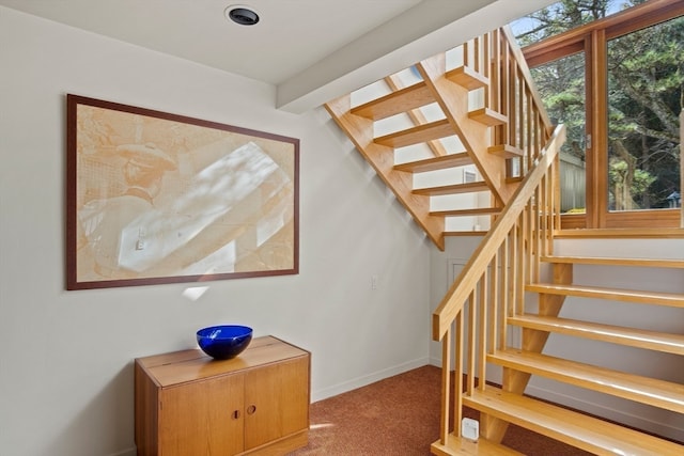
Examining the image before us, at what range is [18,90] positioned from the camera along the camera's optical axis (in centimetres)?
186

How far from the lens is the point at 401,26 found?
181cm

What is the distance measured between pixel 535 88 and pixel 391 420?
290 centimetres

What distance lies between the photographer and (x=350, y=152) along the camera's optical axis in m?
3.12

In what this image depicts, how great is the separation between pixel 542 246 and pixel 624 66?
5.17 feet

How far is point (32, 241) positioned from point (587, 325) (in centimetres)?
301

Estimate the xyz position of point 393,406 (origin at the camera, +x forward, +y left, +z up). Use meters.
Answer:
(2.85, -0.38, -1.32)

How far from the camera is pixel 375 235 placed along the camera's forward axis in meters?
3.34

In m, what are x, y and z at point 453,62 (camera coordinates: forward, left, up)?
(3.86, -1.12, 1.66)

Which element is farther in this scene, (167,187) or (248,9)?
(167,187)

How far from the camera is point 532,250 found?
2.75 m

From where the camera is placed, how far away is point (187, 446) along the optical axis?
1868 mm

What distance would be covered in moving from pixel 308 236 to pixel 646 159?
260 cm

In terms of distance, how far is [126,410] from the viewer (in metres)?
2.13

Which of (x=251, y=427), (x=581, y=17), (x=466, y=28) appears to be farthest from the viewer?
(x=581, y=17)

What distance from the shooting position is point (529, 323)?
7.45ft

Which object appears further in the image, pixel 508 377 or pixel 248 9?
pixel 508 377

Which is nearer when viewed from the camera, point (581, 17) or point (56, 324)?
point (56, 324)

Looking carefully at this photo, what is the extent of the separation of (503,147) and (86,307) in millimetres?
2675

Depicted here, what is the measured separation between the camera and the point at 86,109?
6.57 feet

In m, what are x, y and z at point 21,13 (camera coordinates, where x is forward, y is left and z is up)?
(1.85, 1.54, 1.03)

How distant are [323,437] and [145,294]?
1.38 m

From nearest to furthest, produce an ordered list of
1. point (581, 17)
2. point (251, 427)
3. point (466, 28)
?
point (466, 28) < point (251, 427) < point (581, 17)
